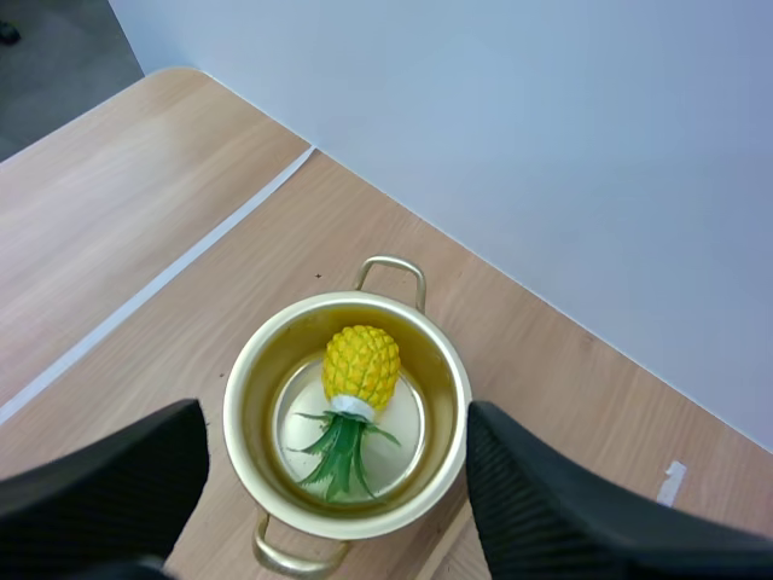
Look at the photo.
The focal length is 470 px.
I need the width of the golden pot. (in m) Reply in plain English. Looks like 0.153 m.
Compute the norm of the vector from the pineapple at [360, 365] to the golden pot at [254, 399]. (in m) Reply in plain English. Best guess: 0.072 m.
